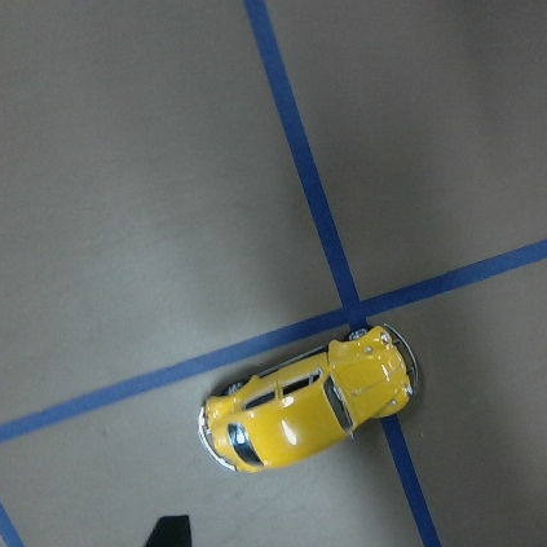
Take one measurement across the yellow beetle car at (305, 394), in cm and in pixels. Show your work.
Physical size ≈ 5.3 cm
Opposite edges: (290, 360), (328, 446)
Size in pixels = sqrt((328 - 290)^2 + (446 - 360)^2) = 94 px
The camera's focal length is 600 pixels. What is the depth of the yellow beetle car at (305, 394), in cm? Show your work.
Depth = focal length * physical size / size in pixels = 600 * 5.3 / 94 = 33.8 cm
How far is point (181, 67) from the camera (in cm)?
30.0
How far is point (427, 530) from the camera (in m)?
0.373
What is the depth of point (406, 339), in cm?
34.3
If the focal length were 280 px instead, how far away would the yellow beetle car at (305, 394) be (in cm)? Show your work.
Depth = focal length * physical size / size in pixels = 280 * 5.3 / 94 = 15.8 cm
